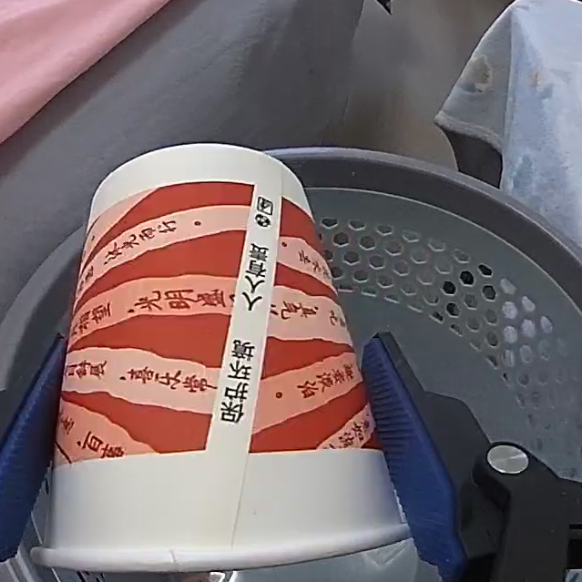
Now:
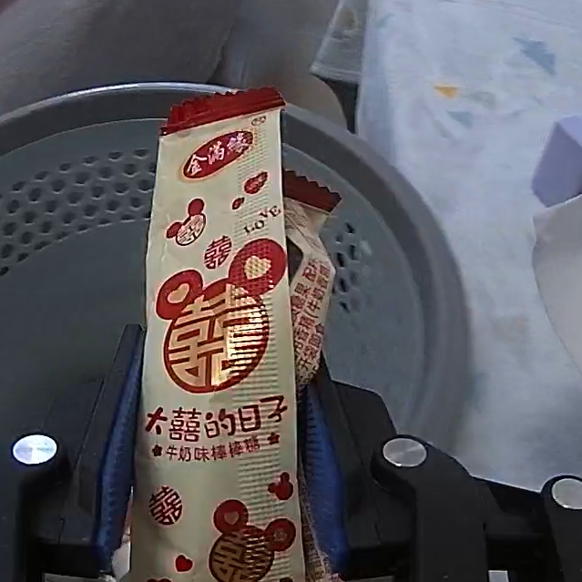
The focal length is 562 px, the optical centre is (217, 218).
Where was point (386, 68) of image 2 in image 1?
[560, 148]
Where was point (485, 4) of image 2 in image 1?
out of view
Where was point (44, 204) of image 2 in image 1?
hidden
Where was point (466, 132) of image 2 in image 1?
out of view
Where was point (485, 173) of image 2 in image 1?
out of view
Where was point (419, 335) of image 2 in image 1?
out of view
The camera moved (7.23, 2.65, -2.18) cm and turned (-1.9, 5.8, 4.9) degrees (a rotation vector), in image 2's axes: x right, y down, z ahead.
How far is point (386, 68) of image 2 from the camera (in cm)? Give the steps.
Same point in image 1: (560, 148)
Lens distortion: too large to triangulate
Estimated depth ≈ 35.3 cm
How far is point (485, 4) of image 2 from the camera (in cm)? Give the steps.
Same point in image 1: out of view, so can't triangulate
Estimated depth ≈ 43.1 cm
